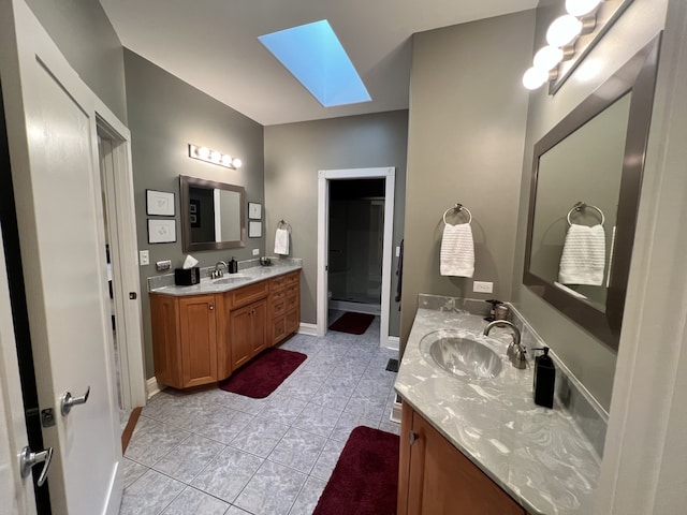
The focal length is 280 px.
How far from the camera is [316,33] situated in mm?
2363

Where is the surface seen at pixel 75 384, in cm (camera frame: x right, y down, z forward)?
(-91, 43, 94)

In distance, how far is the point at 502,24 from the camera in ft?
5.49

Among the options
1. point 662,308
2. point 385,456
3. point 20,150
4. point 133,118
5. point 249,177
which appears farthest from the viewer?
point 249,177

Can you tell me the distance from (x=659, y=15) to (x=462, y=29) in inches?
53.4

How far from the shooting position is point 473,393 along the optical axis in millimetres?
1042

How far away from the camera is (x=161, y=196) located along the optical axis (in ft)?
7.64

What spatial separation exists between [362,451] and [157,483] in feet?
3.93

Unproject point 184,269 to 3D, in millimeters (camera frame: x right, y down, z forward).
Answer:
(-1415, 110, 2449)

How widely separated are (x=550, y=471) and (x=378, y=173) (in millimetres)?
2862

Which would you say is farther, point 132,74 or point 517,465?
point 132,74

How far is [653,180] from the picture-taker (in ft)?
1.08

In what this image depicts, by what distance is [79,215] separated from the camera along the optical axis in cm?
103

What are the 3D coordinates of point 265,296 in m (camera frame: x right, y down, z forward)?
(-0.84, 0.42, 2.98)

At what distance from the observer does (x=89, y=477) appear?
1042 mm

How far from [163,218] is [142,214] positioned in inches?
7.4

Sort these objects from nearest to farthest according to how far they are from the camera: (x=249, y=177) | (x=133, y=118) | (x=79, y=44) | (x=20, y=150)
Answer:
(x=20, y=150), (x=79, y=44), (x=133, y=118), (x=249, y=177)

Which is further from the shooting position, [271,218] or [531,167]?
[271,218]

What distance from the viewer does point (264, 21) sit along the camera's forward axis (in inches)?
68.7

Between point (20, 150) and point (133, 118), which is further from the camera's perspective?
point (133, 118)

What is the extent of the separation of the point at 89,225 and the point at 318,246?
2.48 metres

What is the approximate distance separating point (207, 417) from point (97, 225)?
161cm

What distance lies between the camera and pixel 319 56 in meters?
2.58
